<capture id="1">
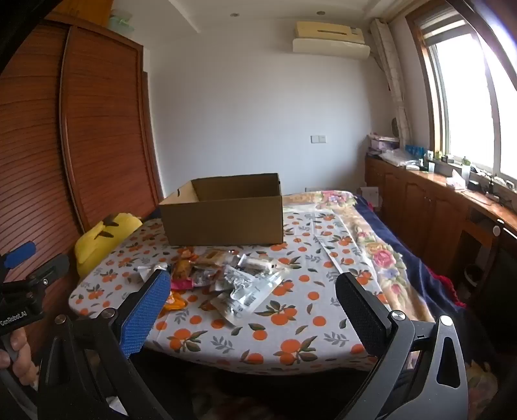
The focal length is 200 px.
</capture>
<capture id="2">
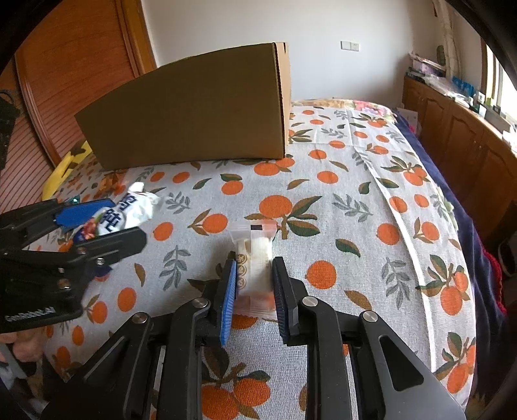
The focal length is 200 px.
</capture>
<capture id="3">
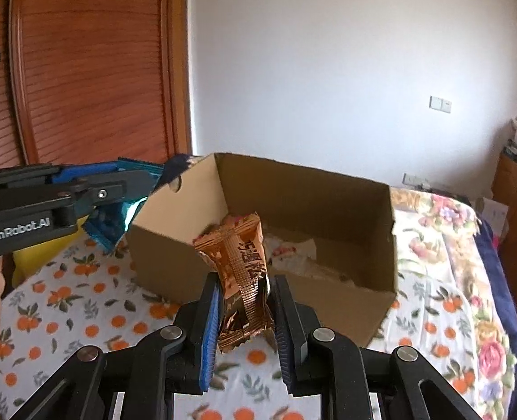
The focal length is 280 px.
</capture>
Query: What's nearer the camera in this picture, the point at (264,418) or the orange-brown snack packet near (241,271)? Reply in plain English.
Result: Looks like the orange-brown snack packet near (241,271).
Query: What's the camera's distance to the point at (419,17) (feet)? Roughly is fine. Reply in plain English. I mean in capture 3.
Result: Approximately 4 ft.
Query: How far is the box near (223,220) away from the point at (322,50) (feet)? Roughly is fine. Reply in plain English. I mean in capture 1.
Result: Close to 7 ft.
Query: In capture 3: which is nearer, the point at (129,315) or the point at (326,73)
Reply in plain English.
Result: The point at (129,315) sits closer.
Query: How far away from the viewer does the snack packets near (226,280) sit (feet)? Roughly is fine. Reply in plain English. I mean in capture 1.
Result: Somewhere near 1 ft.
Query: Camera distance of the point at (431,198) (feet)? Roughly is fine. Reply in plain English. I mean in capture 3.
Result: It's about 4 ft away.
